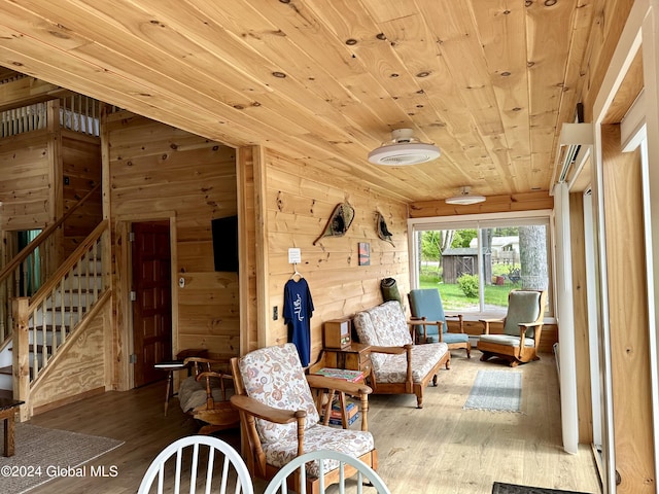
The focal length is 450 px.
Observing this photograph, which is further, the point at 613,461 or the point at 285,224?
the point at 285,224

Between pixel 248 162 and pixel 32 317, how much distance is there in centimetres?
344

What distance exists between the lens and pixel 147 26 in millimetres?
1533

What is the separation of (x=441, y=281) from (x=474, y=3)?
20.8 ft

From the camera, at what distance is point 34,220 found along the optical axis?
6691 millimetres

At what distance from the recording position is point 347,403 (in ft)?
13.1

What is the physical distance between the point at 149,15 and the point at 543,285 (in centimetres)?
672

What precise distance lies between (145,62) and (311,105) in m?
0.89

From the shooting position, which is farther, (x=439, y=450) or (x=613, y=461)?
(x=439, y=450)

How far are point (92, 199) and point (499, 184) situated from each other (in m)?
6.11

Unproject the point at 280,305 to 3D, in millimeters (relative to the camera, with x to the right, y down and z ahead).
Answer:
(-387, 461, 3535)

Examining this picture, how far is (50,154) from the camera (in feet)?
21.7

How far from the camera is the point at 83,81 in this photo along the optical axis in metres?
2.05

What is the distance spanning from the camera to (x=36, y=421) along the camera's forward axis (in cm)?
414

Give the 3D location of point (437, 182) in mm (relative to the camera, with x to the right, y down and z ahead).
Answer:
(1298, -776, 5383)

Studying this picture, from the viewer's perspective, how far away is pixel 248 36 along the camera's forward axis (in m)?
1.62

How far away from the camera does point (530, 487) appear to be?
2.75m

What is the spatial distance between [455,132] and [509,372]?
360cm

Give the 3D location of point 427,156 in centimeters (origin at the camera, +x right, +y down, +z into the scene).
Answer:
(63, -58, 288)

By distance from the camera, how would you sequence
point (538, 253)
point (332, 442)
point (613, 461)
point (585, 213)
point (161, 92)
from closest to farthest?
point (613, 461) < point (161, 92) < point (332, 442) < point (585, 213) < point (538, 253)

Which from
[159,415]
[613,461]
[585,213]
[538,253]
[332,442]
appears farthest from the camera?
[538,253]

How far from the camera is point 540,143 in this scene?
352cm

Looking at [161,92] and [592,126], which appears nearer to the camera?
[592,126]
